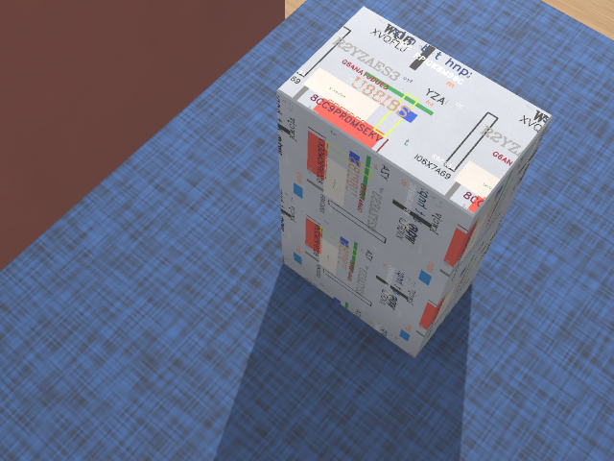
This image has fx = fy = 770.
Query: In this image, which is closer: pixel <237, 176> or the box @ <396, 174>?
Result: The box @ <396, 174>.
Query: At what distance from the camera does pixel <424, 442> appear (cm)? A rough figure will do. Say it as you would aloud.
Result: Forty-one centimetres.
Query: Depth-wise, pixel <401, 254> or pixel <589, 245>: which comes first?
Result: Pixel <401, 254>.
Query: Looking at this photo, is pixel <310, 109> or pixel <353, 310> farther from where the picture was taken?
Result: Pixel <353, 310>.
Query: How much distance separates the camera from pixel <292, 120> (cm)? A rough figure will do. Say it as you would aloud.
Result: Thirty-three centimetres.
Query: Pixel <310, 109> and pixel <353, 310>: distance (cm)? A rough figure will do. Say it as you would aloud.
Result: Sixteen centimetres.
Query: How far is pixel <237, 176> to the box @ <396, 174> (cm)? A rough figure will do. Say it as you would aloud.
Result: Twenty centimetres.
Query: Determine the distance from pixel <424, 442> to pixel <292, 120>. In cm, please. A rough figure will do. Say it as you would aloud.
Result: Nineteen centimetres.
